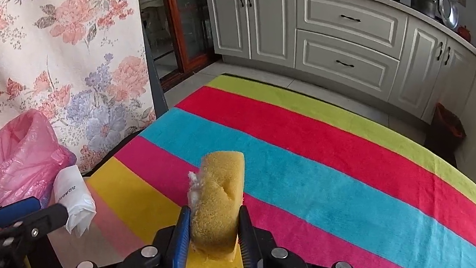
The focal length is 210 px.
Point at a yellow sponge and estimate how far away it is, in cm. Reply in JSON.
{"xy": [215, 195], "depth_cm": 11.9}
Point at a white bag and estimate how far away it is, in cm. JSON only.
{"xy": [71, 192], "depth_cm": 17.7}
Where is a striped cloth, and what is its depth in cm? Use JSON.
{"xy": [338, 187], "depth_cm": 17.0}
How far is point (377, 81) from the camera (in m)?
1.013
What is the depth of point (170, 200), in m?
0.191
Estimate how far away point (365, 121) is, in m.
0.221
